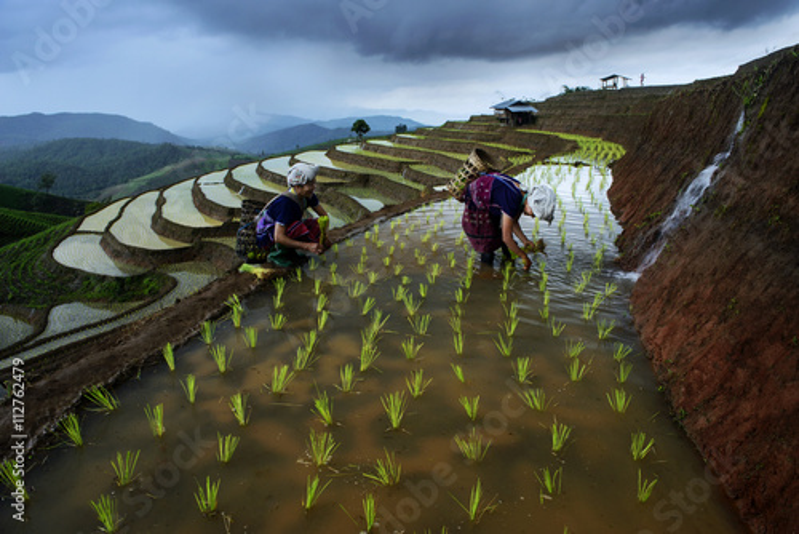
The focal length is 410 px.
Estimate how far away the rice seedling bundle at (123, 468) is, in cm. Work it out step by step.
Opposite edges: (125, 451), (125, 486)
Real span ≈ 16.5 cm
Span in pixels = 486 - 451 = 35 px
Depth = focal length × real span / span in pixels = 410 × 16.5 / 35 = 193.3 cm
